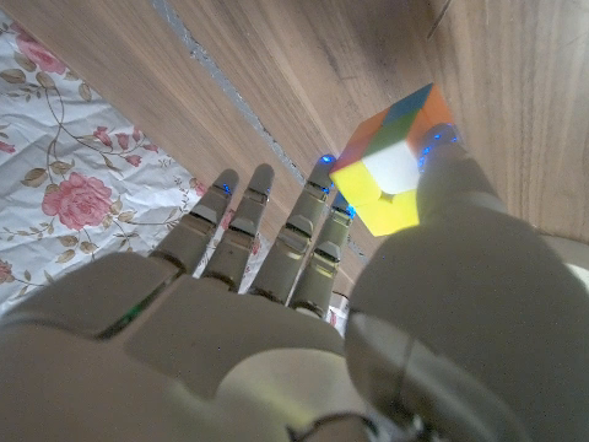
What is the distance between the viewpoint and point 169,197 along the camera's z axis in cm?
50.7

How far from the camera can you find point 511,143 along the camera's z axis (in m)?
0.21

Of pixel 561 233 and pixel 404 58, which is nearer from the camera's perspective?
pixel 404 58

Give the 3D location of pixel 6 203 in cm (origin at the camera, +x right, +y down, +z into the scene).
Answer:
(-37.4, -2.1, 34.4)

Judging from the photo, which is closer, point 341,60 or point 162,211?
point 341,60

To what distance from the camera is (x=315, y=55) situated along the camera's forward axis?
21.5 cm

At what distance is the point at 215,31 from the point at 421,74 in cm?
16.6

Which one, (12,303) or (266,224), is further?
(266,224)

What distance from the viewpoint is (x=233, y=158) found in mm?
408

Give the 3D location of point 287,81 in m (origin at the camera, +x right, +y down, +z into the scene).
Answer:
(-0.007, -0.114, 0.247)

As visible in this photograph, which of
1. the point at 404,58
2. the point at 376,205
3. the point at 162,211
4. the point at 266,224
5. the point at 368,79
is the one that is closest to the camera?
the point at 376,205

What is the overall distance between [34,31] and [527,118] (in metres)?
0.53

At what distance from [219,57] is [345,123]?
0.13m

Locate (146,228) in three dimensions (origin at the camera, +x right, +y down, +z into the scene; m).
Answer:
(-0.266, 0.014, 0.482)

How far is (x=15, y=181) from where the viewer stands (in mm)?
350

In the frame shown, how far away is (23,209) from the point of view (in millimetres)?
357

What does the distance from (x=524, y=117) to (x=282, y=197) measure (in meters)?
0.31

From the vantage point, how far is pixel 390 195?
145 mm

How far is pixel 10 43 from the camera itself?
0.34 metres

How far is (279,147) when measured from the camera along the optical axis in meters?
0.34

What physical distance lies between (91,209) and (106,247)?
0.06 metres

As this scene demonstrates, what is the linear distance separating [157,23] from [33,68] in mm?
252

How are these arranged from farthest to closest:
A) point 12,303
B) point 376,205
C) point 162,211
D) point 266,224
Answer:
point 266,224 → point 162,211 → point 12,303 → point 376,205
